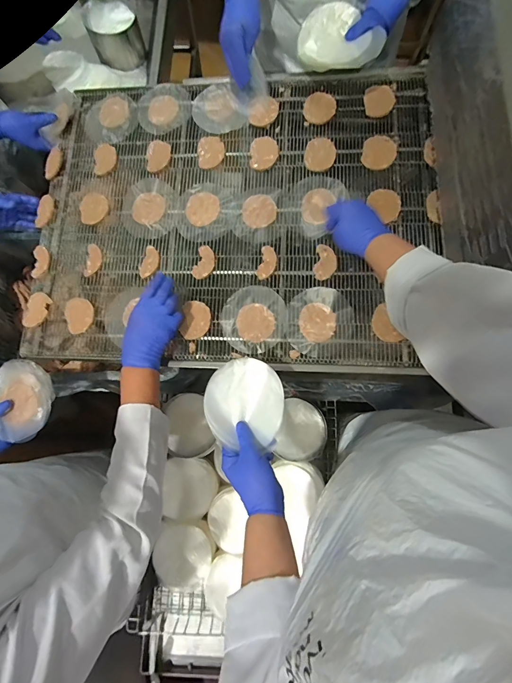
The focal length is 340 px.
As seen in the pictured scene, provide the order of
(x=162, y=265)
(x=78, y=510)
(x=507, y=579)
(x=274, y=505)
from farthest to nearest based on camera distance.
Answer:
(x=162, y=265)
(x=78, y=510)
(x=274, y=505)
(x=507, y=579)

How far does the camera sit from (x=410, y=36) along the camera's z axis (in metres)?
1.84

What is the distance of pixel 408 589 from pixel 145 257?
654mm

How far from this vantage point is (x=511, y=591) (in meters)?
0.13

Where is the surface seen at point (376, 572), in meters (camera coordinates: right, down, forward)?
(0.064, 0.122, 0.181)

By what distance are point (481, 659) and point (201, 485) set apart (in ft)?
2.41

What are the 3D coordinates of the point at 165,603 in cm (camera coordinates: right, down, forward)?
(-21.0, 60.6, 79.4)

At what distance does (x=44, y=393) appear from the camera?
61.2 cm

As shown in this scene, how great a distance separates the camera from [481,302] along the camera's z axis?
1.152 ft

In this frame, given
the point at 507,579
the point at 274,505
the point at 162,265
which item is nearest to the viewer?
the point at 507,579

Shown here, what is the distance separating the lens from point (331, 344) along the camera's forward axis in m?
0.61

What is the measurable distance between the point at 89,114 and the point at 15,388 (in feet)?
1.97

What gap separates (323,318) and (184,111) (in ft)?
1.77

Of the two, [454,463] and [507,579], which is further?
[454,463]

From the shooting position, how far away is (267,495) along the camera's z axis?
1.473 feet

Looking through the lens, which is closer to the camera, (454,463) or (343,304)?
(454,463)

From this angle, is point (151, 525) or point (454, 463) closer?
point (454, 463)

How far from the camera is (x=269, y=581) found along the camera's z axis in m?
0.38

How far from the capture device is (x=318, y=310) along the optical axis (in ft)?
2.01

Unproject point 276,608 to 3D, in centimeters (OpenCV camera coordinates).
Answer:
(2.1, 27.6, 35.5)

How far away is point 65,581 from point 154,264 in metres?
0.51

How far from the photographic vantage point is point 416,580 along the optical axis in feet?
0.52

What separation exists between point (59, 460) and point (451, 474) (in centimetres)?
71.7
